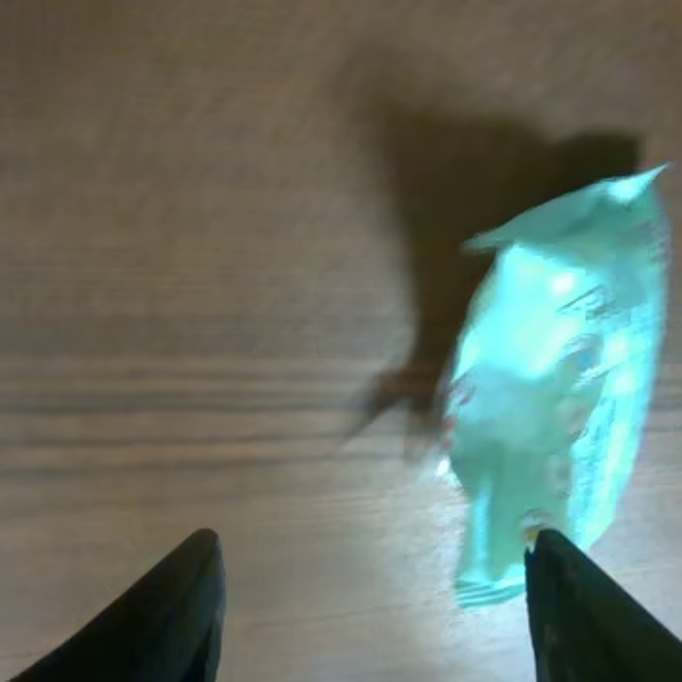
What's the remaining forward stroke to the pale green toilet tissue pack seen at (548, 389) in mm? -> about 64 mm
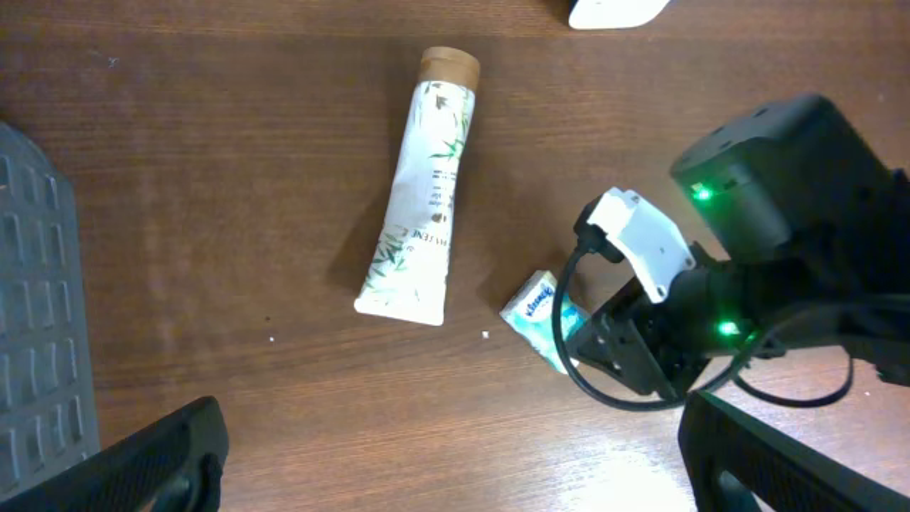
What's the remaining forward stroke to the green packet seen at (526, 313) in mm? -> about 244 mm
